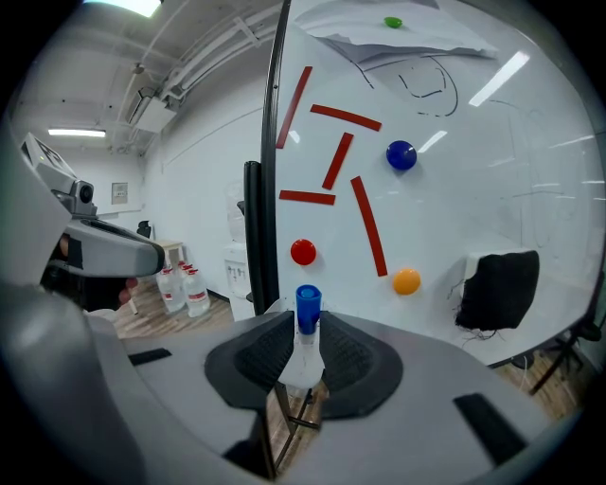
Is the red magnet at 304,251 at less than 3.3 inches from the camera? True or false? False.
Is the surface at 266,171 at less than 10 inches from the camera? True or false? True.
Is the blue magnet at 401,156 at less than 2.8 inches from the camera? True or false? False.
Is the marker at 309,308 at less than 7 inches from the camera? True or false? True.
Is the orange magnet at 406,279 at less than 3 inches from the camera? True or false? False.
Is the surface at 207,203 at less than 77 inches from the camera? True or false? True.
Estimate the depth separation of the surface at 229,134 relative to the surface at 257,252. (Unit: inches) 41.6 inches.
